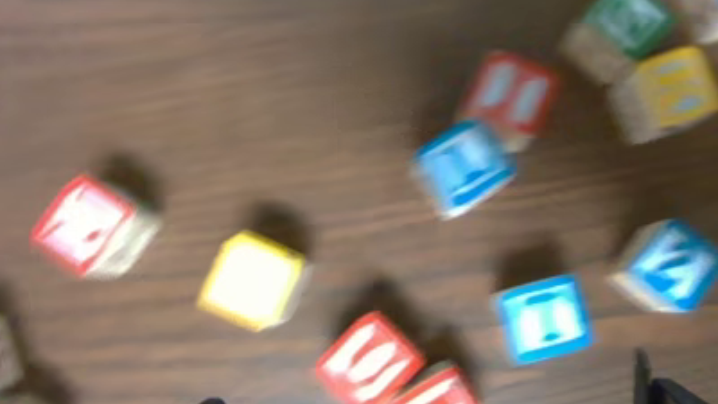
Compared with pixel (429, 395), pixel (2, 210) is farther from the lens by 6.2 centimetres.
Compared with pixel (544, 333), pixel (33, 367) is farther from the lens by 4.8 centimetres.
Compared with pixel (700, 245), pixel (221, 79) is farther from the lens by 6.4 centimetres.
